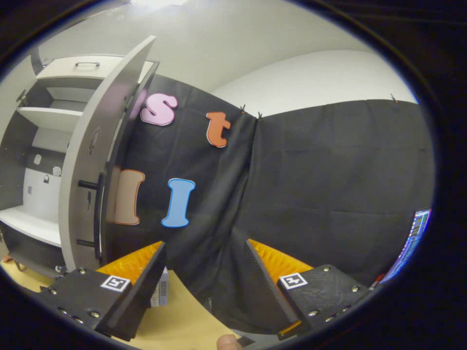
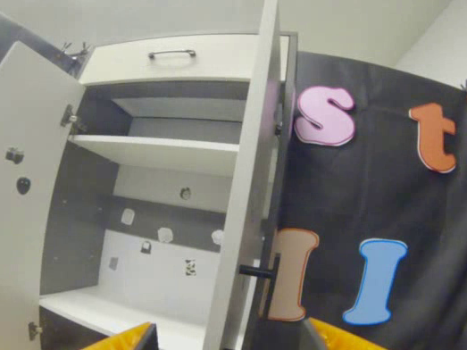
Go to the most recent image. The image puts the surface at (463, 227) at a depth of 699 millimeters.
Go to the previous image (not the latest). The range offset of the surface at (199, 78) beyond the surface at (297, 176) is 870 millimeters.
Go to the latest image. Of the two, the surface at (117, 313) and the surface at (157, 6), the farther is the surface at (157, 6).
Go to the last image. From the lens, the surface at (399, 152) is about 784 millimeters away.
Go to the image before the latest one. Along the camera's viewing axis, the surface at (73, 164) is 104 millimeters out.
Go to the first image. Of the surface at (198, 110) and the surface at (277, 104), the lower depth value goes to the surface at (198, 110).
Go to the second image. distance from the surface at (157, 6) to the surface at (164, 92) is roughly 1539 millimeters
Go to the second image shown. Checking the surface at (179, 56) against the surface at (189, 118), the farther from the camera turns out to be the surface at (189, 118).
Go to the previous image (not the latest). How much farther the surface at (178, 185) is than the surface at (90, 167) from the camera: 631 millimeters.
